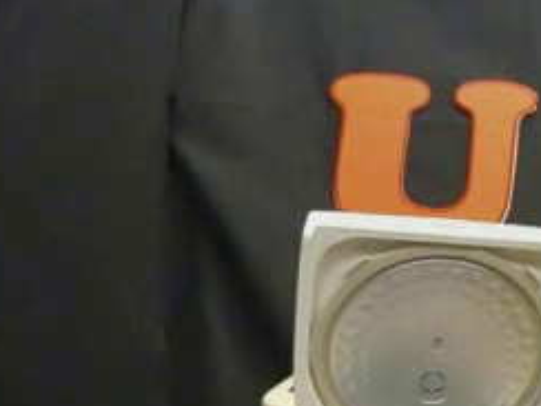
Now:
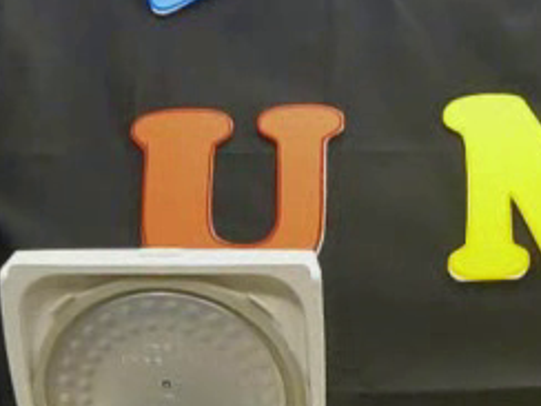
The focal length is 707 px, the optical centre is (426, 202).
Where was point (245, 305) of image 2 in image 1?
[522, 276]
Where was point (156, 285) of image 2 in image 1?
[447, 252]
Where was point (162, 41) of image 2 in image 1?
[364, 6]
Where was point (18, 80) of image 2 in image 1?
[218, 33]
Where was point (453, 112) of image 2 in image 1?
out of view
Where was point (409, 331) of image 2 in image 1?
out of view
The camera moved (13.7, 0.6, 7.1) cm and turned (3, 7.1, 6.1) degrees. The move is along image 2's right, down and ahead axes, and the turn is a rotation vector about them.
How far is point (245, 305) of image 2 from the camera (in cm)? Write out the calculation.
Same point in image 1: (522, 276)
Lens distortion: too large to triangulate
Depth ≈ 45.6 cm
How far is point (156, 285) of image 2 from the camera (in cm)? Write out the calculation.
Same point in image 1: (447, 252)
Lens distortion: too large to triangulate
Depth ≈ 43.9 cm
